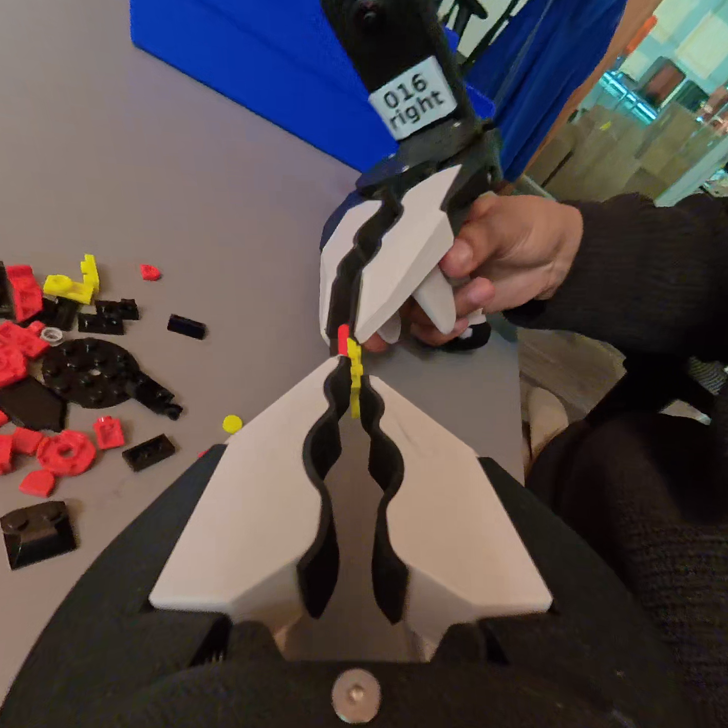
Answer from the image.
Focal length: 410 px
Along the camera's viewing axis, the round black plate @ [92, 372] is 16.3 cm out.
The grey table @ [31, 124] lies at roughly 23.7 cm from the camera.
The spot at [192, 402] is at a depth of 17.7 cm.
